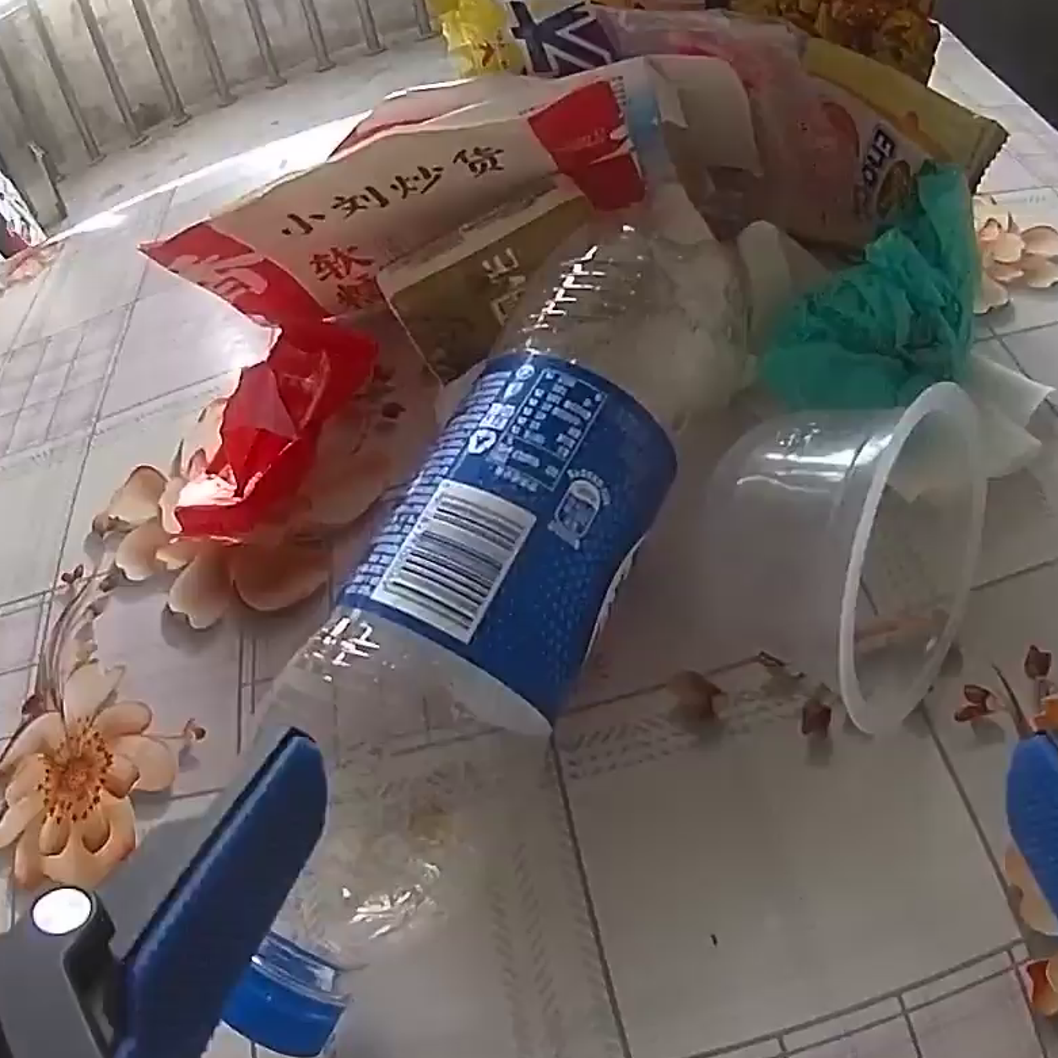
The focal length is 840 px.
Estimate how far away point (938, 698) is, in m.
0.214
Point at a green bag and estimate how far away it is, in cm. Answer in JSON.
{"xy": [886, 304], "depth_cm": 24.8}
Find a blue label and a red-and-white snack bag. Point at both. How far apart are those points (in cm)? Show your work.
Blue label: pixel (507, 534), depth ≈ 19.9 cm
Red-and-white snack bag: pixel (412, 209), depth ≈ 26.4 cm
Offset across the image ≈ 11.8 cm
Depth offset = 26.4 - 19.9 = 6.5 cm
Distance = sqrt(offset across the image^2 + depth offset^2) = sqrt(11.8^2 + 6.5^2) = 13.5 cm
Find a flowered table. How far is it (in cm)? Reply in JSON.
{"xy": [656, 954], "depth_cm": 17.8}
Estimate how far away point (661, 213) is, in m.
0.275
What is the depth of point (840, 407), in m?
0.250
